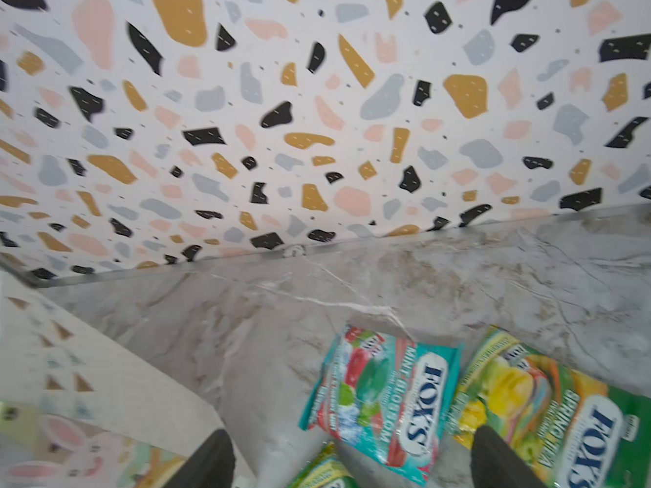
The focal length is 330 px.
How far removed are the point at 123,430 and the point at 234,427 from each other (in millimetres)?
199

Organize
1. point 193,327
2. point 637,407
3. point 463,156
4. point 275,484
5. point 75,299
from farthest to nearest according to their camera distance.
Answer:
point 75,299 > point 193,327 > point 463,156 > point 275,484 > point 637,407

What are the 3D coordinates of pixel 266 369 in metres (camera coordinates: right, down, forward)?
(-0.076, 0.155, 0.434)

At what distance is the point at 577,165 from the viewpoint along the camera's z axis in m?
0.42

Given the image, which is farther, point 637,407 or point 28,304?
point 637,407

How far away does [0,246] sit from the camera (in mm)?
670

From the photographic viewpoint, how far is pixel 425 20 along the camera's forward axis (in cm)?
33.7

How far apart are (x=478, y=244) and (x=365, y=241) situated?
0.576ft

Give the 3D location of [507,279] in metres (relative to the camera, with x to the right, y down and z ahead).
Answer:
(0.241, 0.044, 0.414)

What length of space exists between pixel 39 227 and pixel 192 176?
1.085 feet

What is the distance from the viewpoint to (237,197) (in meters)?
0.53

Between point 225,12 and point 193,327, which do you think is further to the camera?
point 193,327

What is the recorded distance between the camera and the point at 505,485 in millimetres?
69

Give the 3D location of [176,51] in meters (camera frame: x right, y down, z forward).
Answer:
(-0.164, -0.200, 0.390)

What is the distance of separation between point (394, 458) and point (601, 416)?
19.3cm

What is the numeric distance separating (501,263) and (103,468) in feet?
1.48

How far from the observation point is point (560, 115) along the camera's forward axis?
0.38 metres

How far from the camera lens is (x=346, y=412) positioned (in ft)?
1.09

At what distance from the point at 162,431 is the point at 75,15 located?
40.2 cm

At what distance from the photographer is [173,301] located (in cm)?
56.8

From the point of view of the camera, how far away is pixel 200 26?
37.1cm

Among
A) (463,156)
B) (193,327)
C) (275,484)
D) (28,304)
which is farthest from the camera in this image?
(193,327)

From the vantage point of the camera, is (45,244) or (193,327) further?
(45,244)
